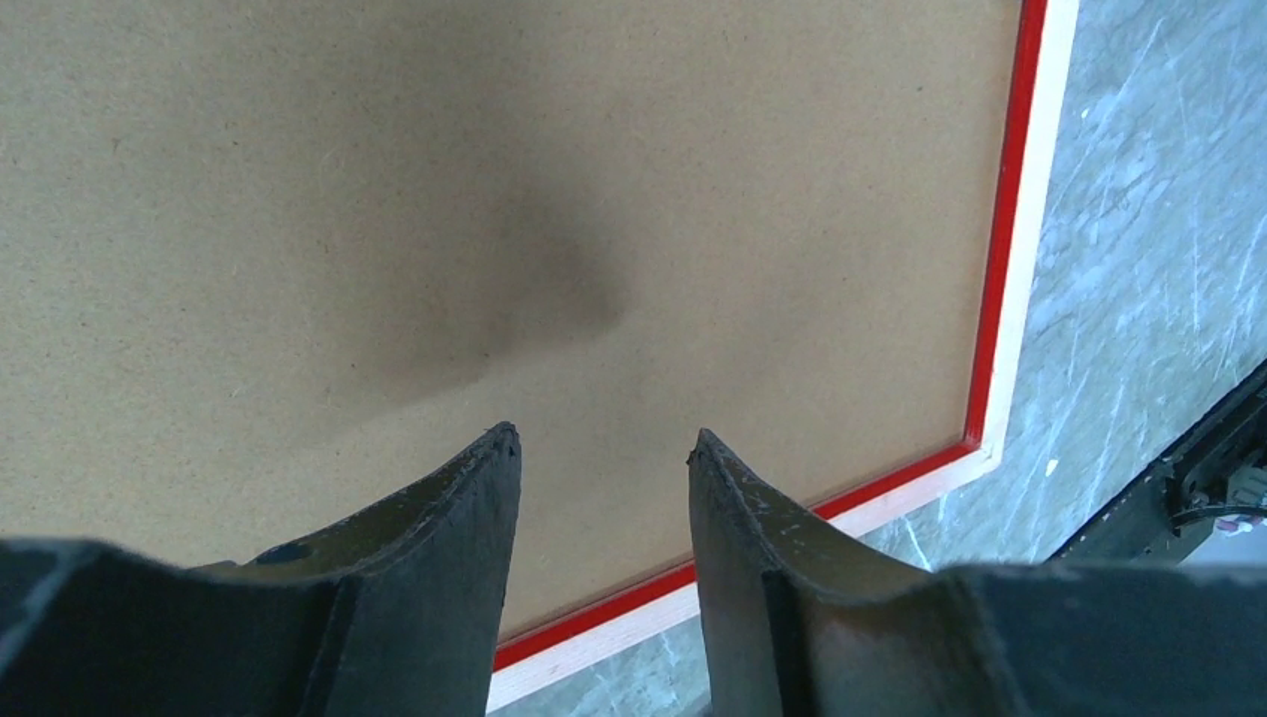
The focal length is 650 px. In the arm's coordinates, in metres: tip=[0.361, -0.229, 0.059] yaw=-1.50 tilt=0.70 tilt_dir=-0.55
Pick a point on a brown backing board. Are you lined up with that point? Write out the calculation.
Brown backing board: pixel (393, 220)
Going straight down, the gripper lands at: (554, 387)
Gap right in the picture ~ -0.038 m
Gap up in the picture ~ 0.048 m
Picture right, in the arm's axes = (cos(yaw), sin(yaw)) = (cos(-1.50), sin(-1.50)) = (0.071, -0.997)
Picture up, in the arm's axes = (-sin(yaw), cos(yaw)) = (0.997, 0.071)
Move = gap right * picture right + gap up * picture up = -0.038 * (0.071, -0.997) + 0.048 * (0.997, 0.071) = (0.045, 0.041) m
Target = tip + move = (0.361, -0.229) + (0.045, 0.041) = (0.406, -0.188) m
Length of the move = sqrt(0.045**2 + 0.041**2) = 0.061 m
Lined up (within 0.02 m)? 0.061 >= 0.02, so no
